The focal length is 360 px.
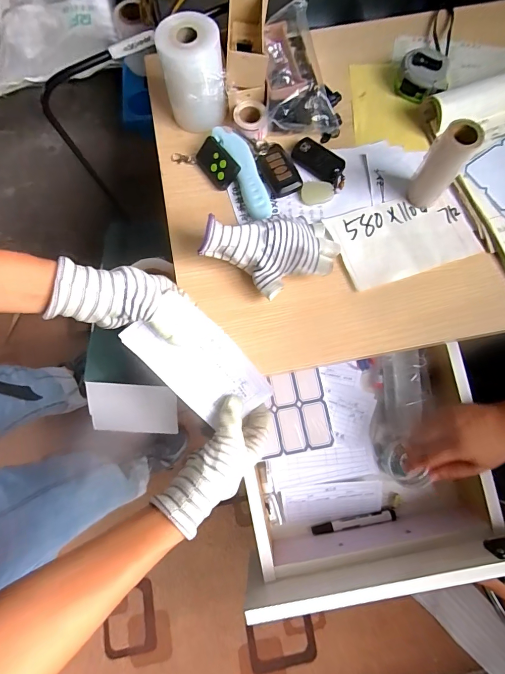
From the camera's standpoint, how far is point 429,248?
44.3cm

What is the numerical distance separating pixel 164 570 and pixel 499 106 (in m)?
1.282

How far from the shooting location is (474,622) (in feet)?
3.186

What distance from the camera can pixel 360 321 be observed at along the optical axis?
0.427 meters

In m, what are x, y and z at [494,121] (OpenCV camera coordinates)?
(0.322, -0.287, 0.481)

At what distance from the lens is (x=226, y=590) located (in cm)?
104.6

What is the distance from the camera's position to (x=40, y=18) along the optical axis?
4.198 ft

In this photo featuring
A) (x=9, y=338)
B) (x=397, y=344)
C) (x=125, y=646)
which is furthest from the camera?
(x=9, y=338)

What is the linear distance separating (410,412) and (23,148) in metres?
1.591

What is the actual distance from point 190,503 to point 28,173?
1.454 meters

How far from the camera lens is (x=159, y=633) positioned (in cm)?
100.6

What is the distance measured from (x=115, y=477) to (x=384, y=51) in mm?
831

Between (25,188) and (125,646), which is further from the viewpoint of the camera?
(25,188)

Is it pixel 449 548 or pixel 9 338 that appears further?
pixel 9 338

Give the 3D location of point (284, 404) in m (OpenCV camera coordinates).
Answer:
(0.048, 0.100, 0.535)

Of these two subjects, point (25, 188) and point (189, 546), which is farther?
point (25, 188)

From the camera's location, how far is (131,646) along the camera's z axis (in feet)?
3.196

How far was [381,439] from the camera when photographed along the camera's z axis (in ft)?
1.862

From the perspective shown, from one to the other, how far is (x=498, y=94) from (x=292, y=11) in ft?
0.935

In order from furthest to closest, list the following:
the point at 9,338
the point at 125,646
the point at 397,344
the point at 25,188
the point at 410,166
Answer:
1. the point at 25,188
2. the point at 9,338
3. the point at 125,646
4. the point at 410,166
5. the point at 397,344

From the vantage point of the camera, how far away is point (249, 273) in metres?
0.427

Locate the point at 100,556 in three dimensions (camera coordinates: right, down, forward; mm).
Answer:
(-122, 176, 289)

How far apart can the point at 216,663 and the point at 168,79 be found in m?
1.313
